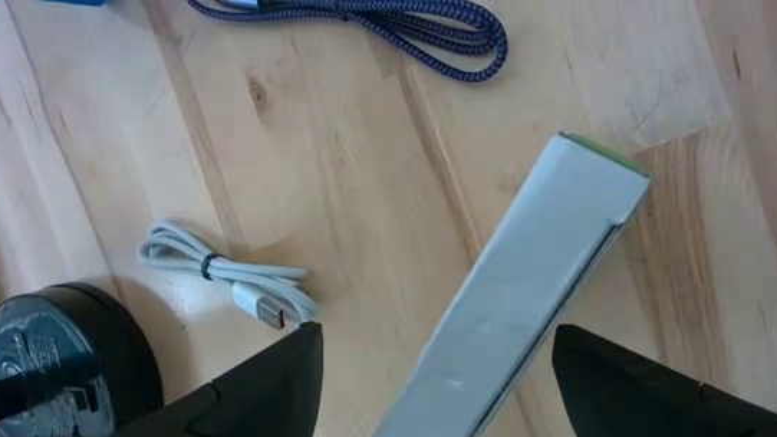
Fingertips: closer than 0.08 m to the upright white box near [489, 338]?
Yep
